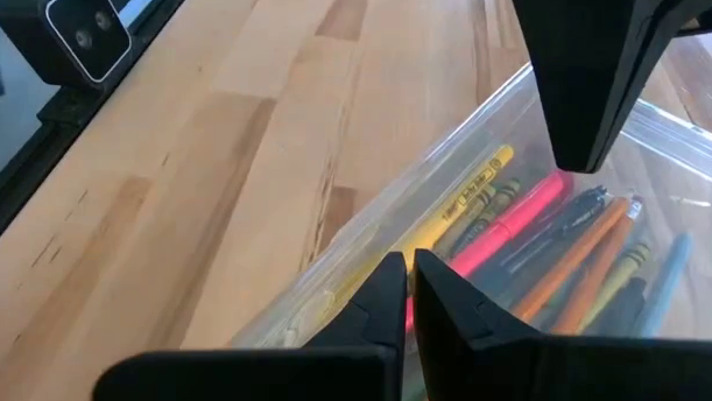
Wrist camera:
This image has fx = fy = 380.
[INFO] the spot at pixel (269, 223) depth value: 23 centimeters
[INFO] proximity winner the spot at pixel (483, 296) vs the spot at pixel (176, 237): the spot at pixel (483, 296)
[INFO] distance from camera to the spot at pixel (63, 389): 18 centimeters
[INFO] distance between the spot at pixel (176, 237) and the spot at pixel (439, 389): 20 centimeters
[INFO] farther item, the spot at pixel (132, 245) vs the spot at pixel (439, 389): the spot at pixel (132, 245)
[INFO] the spot at pixel (270, 201) depth estimate: 24 centimeters
[INFO] direct distance the spot at pixel (483, 296)–the spot at pixel (270, 201): 19 centimeters
